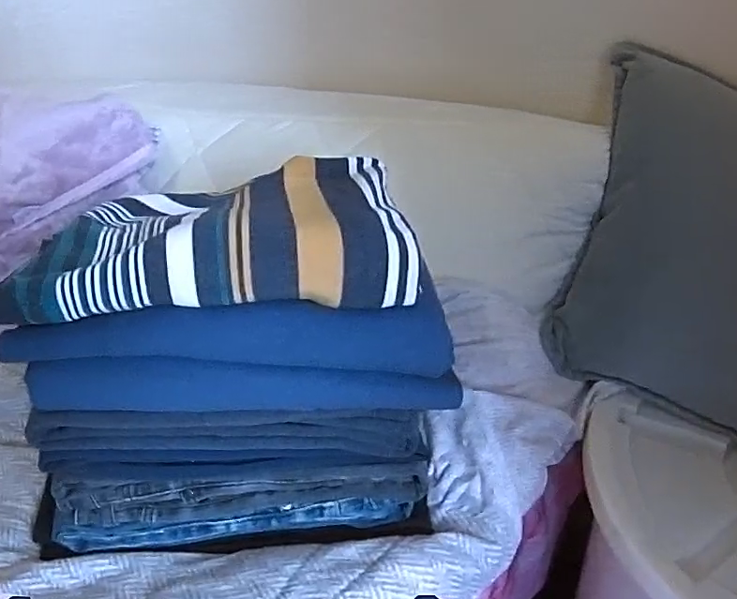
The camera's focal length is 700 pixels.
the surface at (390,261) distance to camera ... 0.46 m
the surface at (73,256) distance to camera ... 0.46 m
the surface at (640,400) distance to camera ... 0.69 m
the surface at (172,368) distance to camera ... 0.46 m
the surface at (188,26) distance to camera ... 1.04 m
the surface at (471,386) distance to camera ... 0.66 m
